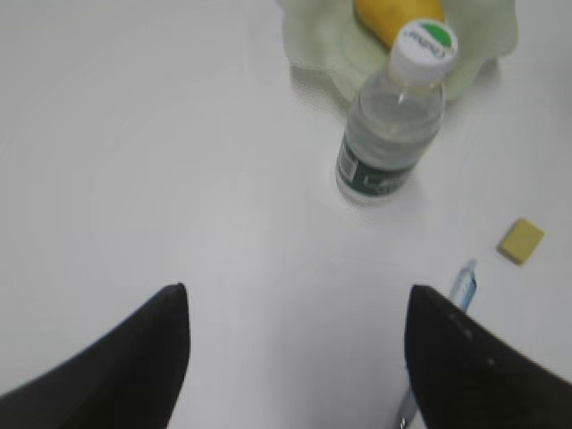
the eraser at 521,241 len:
3.4 cm
the bottle at 389,134 to the eraser at 521,241 dist:
16.1 cm
deeper of the bottle at 389,134 and the eraser at 521,241:
the eraser
